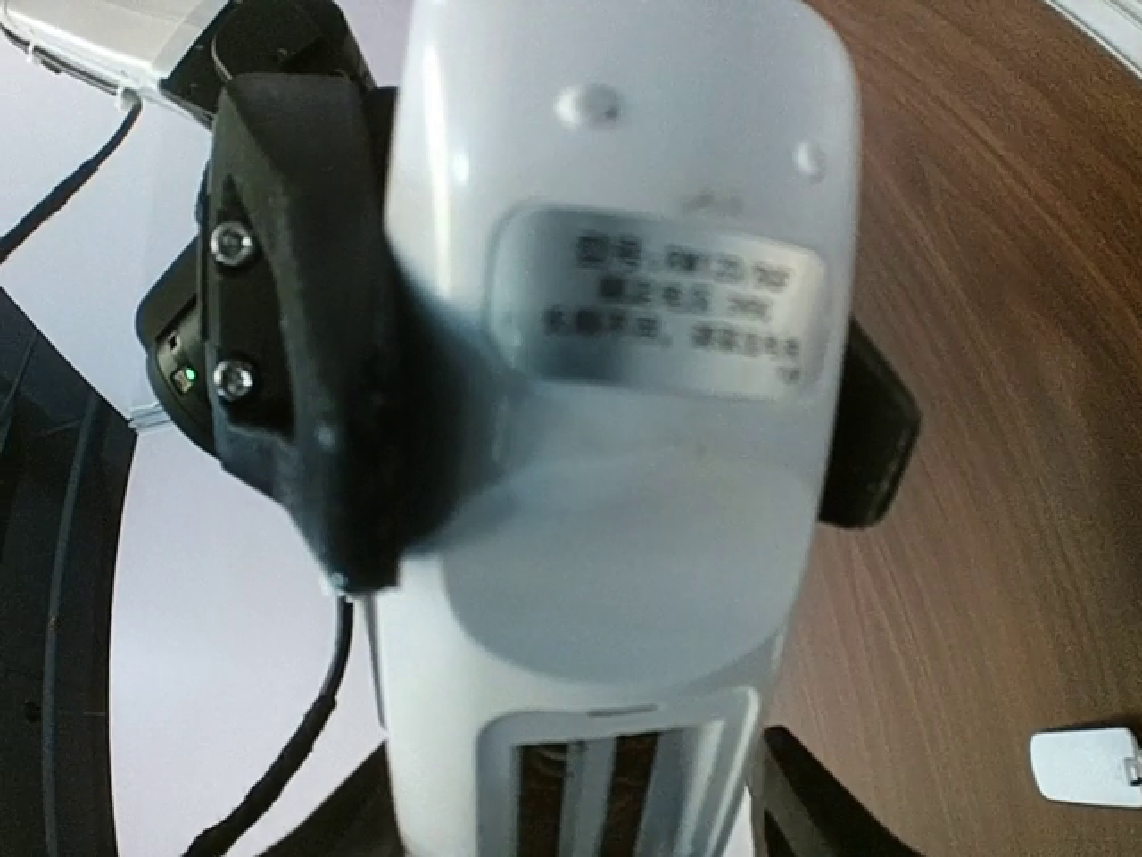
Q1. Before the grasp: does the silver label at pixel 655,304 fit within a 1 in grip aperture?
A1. yes

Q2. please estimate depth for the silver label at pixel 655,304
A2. Approximately 4.2 cm.

